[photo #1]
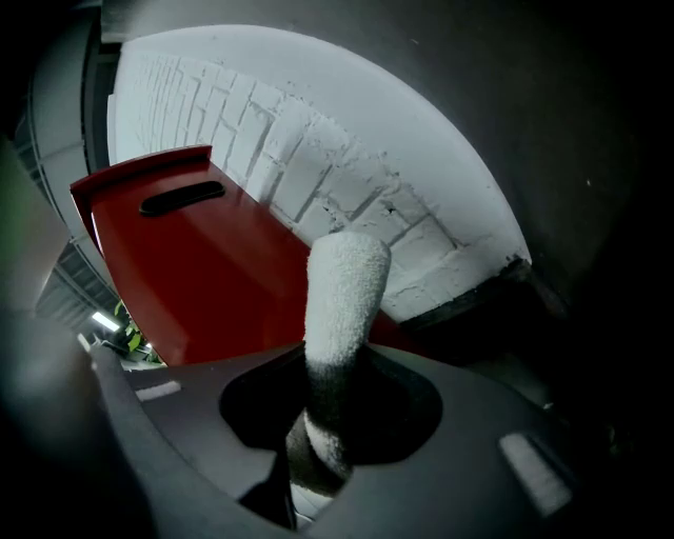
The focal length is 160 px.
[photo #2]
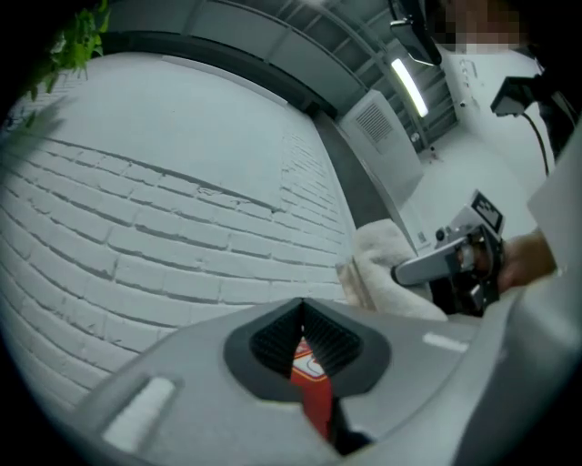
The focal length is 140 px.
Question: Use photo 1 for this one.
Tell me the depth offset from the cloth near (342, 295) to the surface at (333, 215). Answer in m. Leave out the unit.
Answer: 0.139

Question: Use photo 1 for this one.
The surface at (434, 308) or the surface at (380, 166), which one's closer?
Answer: surface at (380, 166)

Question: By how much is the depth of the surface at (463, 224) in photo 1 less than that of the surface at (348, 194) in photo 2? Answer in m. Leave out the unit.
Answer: 0.671

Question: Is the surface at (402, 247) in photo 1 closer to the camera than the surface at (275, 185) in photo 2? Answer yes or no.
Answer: Yes

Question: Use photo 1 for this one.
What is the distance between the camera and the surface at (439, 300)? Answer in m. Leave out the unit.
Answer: 0.214

